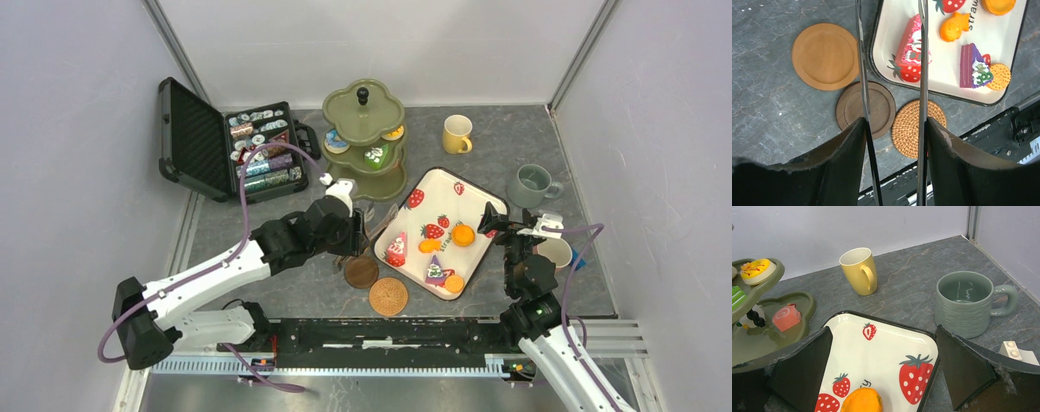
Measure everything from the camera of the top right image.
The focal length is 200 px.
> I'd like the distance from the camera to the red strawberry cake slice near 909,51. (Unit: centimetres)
Somewhere near 26.7cm.
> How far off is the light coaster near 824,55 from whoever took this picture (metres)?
Maybe 0.262m.
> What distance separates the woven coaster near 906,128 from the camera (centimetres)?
About 31.5cm from the camera.
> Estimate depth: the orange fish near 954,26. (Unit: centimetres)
Approximately 30.5cm.
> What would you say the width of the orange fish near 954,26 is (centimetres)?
3.1cm or so.
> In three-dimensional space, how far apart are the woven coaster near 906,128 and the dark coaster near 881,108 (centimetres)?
Best guess: 5.4cm.
